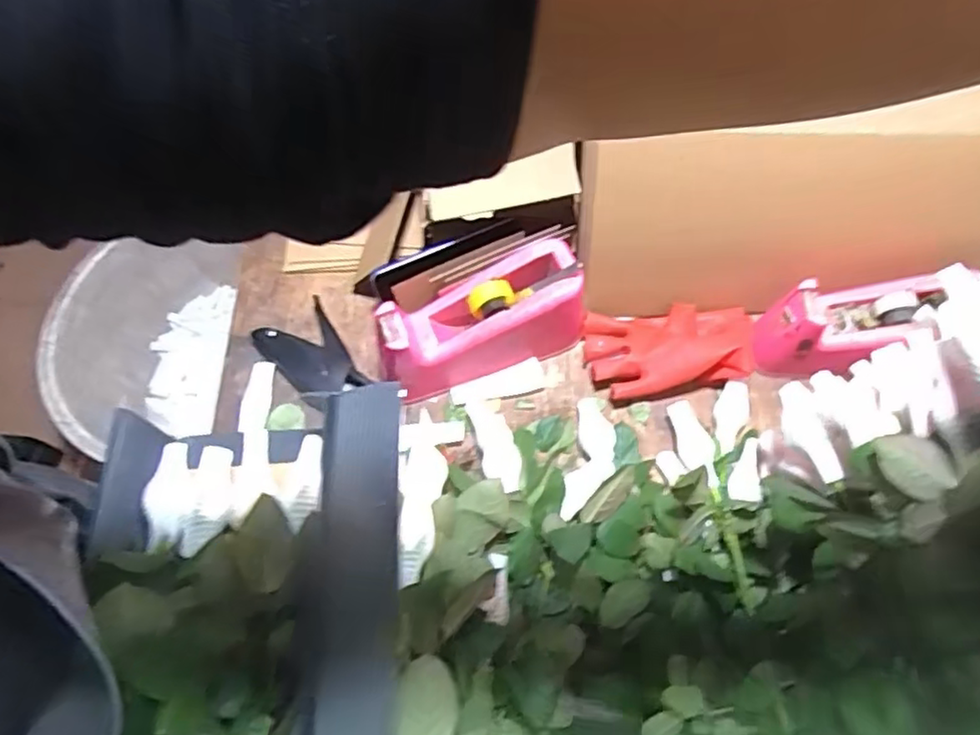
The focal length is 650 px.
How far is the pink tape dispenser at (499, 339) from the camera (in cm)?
62.2
